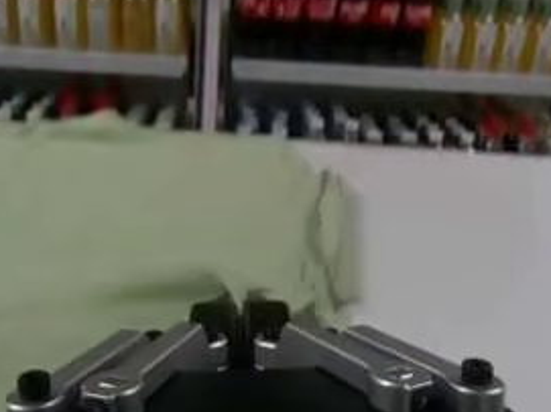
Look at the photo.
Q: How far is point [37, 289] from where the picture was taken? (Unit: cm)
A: It's roughly 37.9 cm from the lens.
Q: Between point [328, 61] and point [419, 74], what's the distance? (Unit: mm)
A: Estimated: 199 mm.
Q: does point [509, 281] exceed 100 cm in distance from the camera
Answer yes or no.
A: no
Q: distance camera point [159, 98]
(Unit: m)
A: It's 1.662 m away.
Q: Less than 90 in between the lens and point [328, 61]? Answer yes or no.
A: yes
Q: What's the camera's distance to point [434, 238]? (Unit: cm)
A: Approximately 50.6 cm.
